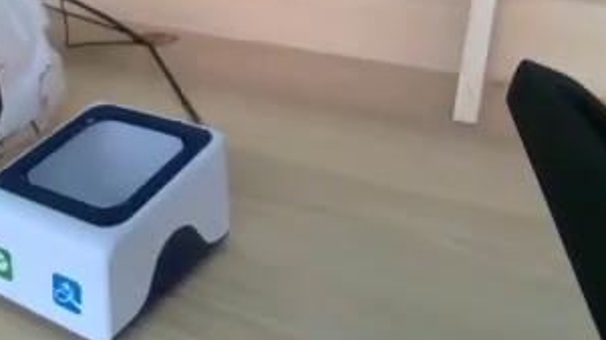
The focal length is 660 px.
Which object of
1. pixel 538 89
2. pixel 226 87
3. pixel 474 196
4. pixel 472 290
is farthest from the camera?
pixel 226 87

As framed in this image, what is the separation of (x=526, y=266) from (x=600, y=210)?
301 mm

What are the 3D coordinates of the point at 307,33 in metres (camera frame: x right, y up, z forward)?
(0.001, 0.139, 0.675)

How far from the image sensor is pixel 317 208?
0.428 meters

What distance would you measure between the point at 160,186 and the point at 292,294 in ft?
0.304

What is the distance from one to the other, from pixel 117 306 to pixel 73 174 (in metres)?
0.077

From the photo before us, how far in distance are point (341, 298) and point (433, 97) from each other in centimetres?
27.5

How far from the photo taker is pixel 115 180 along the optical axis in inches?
12.90

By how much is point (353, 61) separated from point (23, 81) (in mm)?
322

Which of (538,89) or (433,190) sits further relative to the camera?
(433,190)

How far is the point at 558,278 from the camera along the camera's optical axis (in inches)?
15.00

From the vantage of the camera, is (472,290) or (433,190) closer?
(472,290)

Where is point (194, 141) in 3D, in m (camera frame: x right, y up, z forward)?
(-0.060, 0.015, 0.352)

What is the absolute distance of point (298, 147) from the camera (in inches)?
19.60

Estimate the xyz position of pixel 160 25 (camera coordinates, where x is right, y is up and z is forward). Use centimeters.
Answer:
(-16.6, 16.6, 73.9)

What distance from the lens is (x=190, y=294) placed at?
1.146 feet

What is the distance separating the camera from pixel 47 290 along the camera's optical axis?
1.012 ft

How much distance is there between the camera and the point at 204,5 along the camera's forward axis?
707 mm

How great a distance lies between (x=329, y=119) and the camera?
21.31 inches

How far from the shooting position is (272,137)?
1.672 ft

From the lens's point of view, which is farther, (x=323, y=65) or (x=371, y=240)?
(x=323, y=65)

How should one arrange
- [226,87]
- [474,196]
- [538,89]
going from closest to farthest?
[538,89] < [474,196] < [226,87]

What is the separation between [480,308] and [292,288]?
0.309 ft
